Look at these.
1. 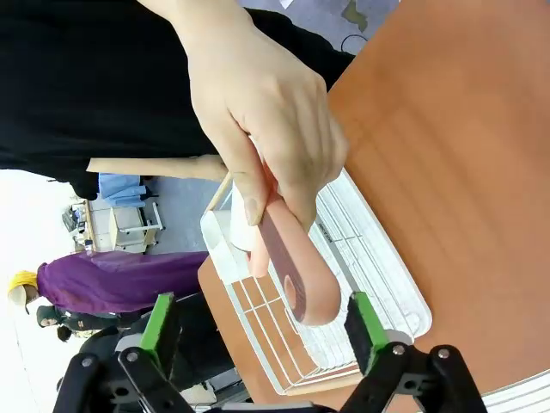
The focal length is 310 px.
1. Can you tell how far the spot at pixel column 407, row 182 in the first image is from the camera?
456 mm
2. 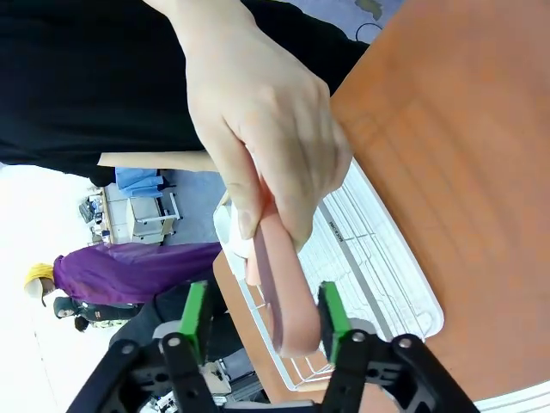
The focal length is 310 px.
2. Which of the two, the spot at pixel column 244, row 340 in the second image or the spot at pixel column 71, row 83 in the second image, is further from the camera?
the spot at pixel column 244, row 340 in the second image
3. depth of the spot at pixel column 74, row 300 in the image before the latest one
1427 mm
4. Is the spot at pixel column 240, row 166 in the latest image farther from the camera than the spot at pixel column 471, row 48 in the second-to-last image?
nope
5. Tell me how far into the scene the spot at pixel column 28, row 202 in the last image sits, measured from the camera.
3571 mm
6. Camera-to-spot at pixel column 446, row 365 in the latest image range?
424 mm
